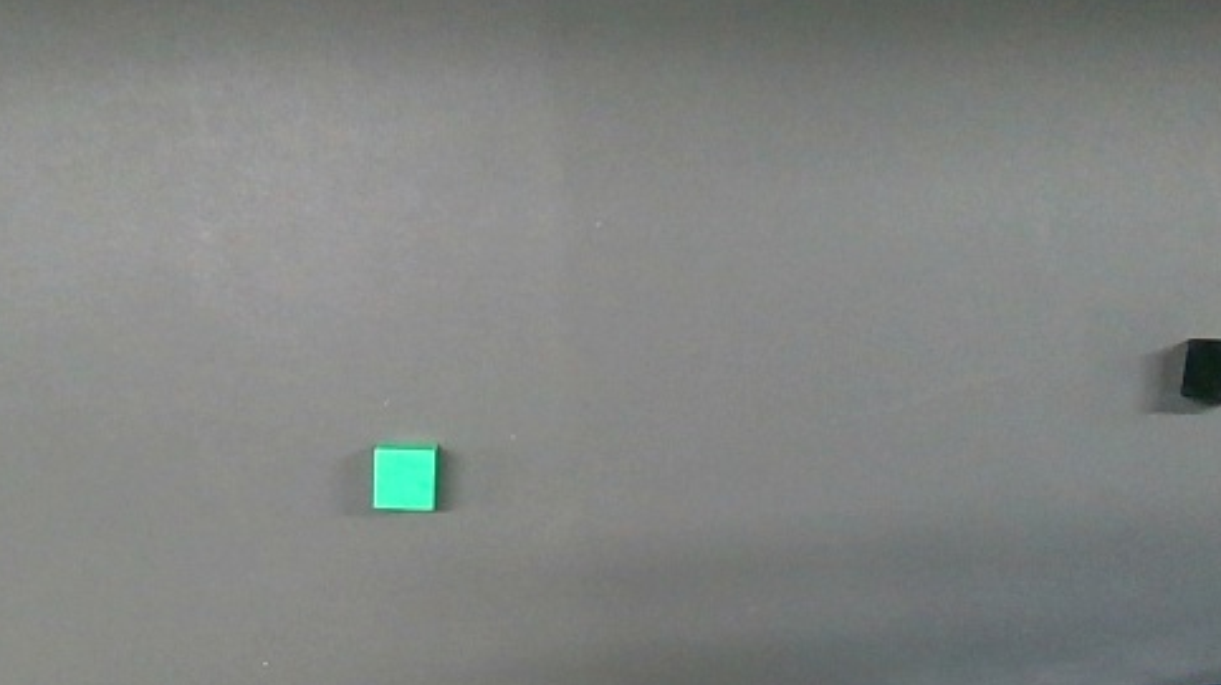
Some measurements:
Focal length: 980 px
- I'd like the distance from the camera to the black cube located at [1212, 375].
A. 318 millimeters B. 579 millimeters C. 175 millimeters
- B. 579 millimeters
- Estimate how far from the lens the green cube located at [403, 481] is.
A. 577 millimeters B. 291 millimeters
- A. 577 millimeters
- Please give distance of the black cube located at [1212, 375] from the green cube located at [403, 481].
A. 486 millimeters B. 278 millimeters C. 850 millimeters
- A. 486 millimeters
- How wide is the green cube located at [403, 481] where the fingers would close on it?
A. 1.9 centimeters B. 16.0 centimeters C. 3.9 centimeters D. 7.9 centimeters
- C. 3.9 centimeters
